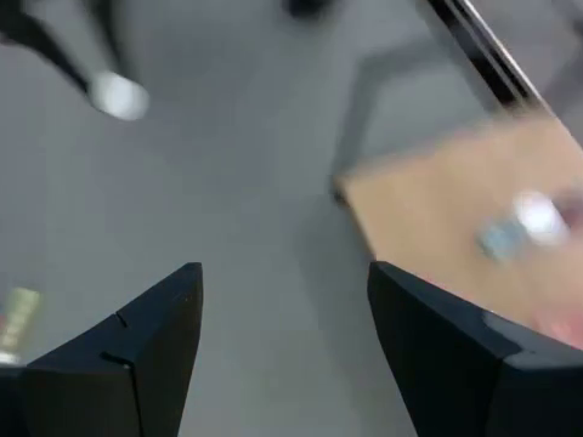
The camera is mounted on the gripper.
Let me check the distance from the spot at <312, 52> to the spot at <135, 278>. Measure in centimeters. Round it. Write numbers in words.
thirty centimetres
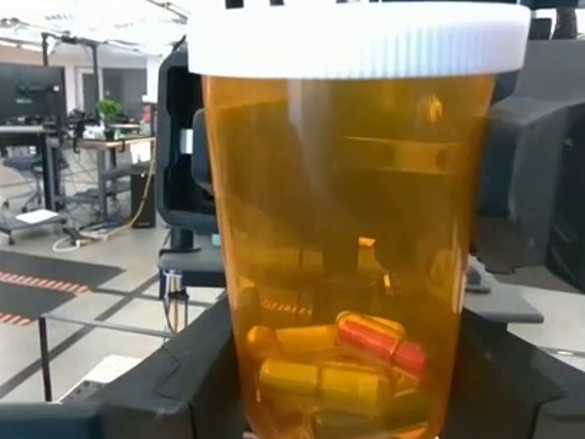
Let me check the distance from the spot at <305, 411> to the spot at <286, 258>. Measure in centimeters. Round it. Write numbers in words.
three centimetres
